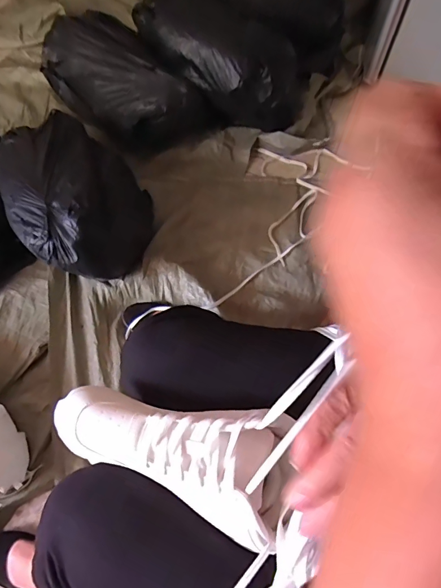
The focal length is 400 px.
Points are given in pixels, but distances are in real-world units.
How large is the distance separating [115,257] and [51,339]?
0.236 metres

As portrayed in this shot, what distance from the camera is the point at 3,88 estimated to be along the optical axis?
52.54 inches

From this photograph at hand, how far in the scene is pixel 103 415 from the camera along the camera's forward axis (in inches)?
12.87

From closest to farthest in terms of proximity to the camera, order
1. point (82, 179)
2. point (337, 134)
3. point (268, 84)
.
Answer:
point (82, 179)
point (268, 84)
point (337, 134)

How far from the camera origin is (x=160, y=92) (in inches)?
42.06

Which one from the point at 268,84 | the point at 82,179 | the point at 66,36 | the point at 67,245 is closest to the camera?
the point at 67,245

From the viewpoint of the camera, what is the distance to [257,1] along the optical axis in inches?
50.16

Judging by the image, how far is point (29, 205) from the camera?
79.5cm

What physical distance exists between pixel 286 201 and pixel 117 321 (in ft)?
1.908

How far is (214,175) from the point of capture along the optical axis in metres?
1.185

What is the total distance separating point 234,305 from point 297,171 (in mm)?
512

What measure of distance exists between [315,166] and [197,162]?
35.6cm

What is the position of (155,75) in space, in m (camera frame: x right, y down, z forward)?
(-0.172, -0.559, 1.082)

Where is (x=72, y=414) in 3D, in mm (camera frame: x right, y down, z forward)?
(-133, 108, 339)

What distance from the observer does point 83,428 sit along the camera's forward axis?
0.326 m

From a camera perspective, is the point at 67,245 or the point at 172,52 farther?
the point at 172,52

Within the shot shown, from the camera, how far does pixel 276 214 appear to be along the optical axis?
1.124 m

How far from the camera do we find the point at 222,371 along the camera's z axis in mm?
378

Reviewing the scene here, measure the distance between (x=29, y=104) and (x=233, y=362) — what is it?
1.290 m

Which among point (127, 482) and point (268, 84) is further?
point (268, 84)

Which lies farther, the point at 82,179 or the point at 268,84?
the point at 268,84

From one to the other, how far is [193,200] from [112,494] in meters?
0.903

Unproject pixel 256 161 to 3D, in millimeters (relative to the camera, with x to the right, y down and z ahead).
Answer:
(102, -388, 1241)
